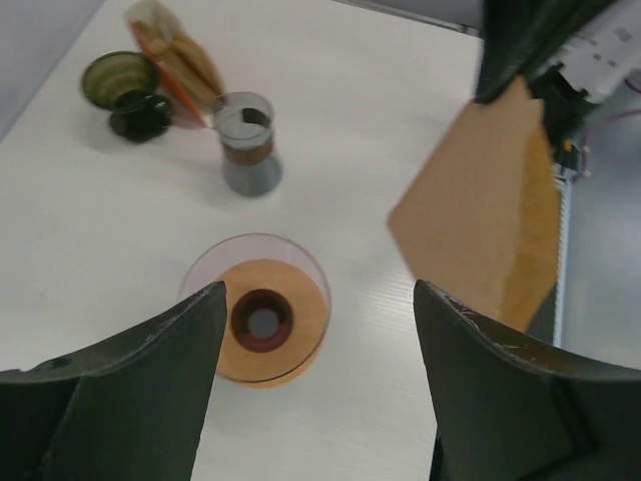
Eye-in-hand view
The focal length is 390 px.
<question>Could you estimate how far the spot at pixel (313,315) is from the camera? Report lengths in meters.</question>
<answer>0.367</answer>
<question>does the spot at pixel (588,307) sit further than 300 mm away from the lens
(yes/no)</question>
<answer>yes</answer>
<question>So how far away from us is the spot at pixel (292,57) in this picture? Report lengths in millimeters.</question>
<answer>676</answer>
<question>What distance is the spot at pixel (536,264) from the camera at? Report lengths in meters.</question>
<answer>0.147</answer>
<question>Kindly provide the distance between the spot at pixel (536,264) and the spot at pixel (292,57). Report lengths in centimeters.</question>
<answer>63.9</answer>
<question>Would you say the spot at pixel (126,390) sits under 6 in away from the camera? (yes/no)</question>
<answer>yes</answer>
